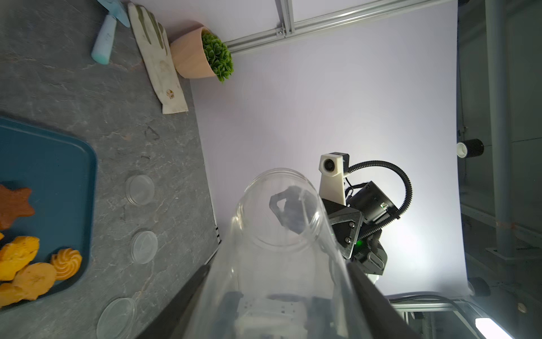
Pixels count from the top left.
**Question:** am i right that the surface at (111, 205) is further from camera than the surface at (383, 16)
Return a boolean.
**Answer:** false

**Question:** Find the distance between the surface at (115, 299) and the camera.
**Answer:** From the viewpoint of this photo, the surface at (115, 299) is 13.8 inches away.

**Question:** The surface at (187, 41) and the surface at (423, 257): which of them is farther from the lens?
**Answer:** Measured from the camera, the farther of the surface at (187, 41) and the surface at (423, 257) is the surface at (423, 257).

